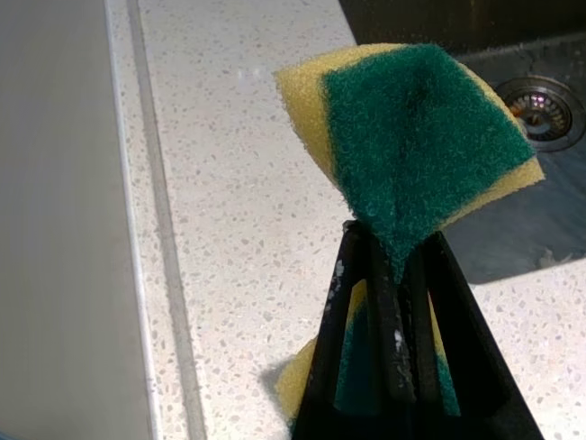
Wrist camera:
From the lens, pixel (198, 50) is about 44.8 cm away.
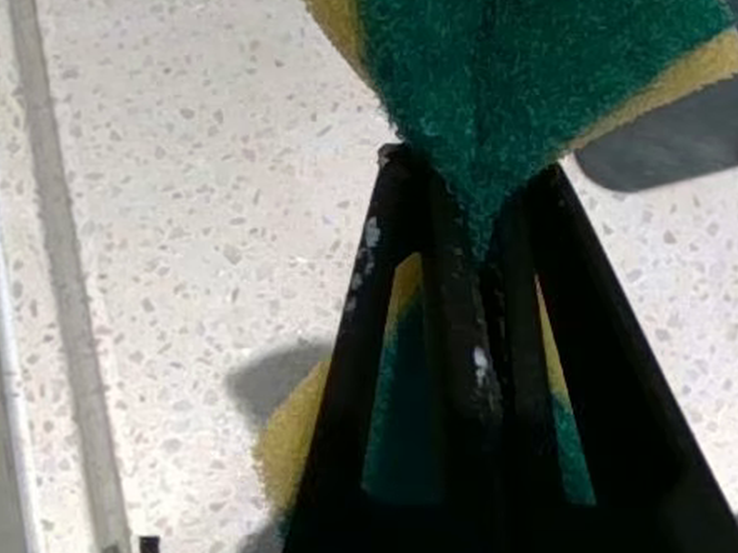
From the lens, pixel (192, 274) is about 32.5 cm away.
